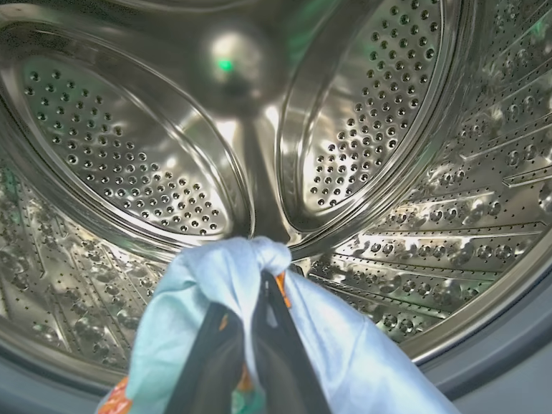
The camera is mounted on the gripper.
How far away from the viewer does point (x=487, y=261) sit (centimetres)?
approx. 30.4 cm
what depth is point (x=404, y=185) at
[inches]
approx. 17.3 in
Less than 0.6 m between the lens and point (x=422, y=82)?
yes
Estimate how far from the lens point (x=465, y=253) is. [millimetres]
approx. 329 mm
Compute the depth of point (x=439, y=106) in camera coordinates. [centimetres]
approx. 41.6 cm
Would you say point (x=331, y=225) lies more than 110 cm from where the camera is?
no
